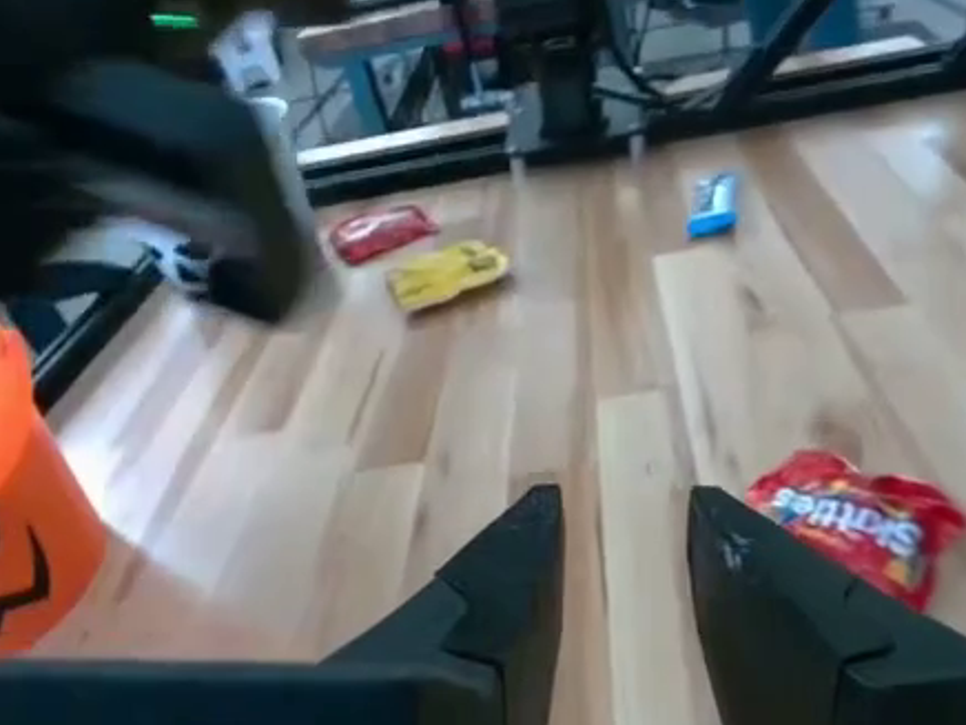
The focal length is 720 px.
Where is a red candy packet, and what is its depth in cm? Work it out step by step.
Location: (880, 522)
Edge pixels: (778, 468), (938, 554)
Size in the image = √((938 - 778)² + (554 - 468)²) = 182 px
Real size ≈ 6.8 cm
Distance from the camera = focal length · real size / size in the image = 720 · 6.8 / 182 = 26.9 cm
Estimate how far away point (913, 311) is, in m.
0.387
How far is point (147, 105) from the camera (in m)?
0.123
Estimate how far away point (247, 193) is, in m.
0.131
